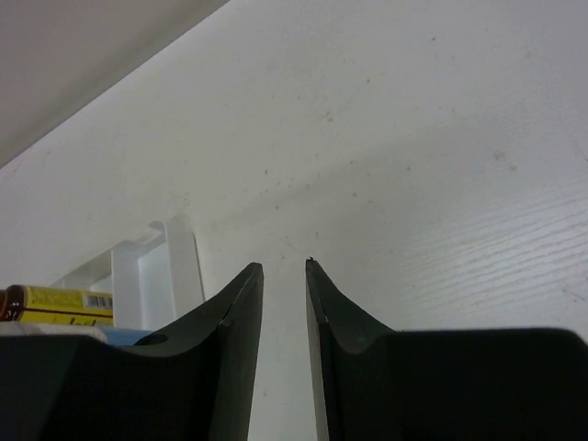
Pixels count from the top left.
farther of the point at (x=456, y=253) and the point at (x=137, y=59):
point at (x=137, y=59)
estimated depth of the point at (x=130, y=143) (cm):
47.0
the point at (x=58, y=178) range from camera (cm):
53.6
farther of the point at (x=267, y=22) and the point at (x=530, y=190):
point at (x=267, y=22)
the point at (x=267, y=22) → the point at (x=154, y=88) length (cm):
17.9
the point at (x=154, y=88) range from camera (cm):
48.1
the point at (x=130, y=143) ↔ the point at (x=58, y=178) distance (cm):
15.8
